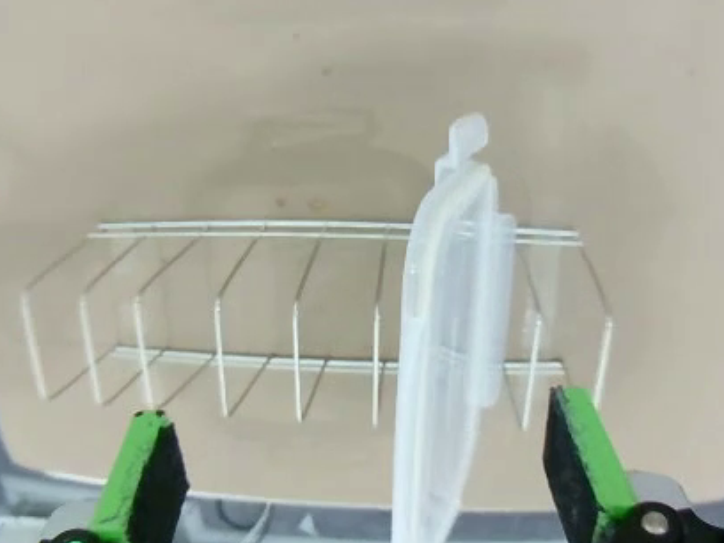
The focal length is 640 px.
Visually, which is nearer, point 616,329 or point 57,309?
point 616,329

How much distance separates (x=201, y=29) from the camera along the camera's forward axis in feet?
1.169

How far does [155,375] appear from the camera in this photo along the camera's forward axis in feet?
1.416

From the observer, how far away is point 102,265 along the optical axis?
16.23 inches

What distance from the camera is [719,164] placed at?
0.330 m

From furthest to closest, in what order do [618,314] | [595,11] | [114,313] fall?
[114,313]
[618,314]
[595,11]

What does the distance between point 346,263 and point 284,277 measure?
4.0 cm

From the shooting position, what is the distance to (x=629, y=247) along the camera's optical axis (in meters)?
0.353

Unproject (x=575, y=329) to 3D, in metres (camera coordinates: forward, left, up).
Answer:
(0.373, -0.128, -0.035)

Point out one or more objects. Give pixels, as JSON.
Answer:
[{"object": "wire rack", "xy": [235, 339]}]

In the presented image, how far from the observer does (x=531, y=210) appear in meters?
0.356

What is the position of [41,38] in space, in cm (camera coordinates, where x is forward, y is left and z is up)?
(37.2, 21.2, 15.3)

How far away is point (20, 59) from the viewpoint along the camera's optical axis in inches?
14.86

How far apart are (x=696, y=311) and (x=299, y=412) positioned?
263mm

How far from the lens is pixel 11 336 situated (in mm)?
444

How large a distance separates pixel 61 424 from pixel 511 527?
52.15 inches

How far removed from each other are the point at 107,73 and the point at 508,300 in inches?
11.20

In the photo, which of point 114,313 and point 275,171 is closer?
point 275,171
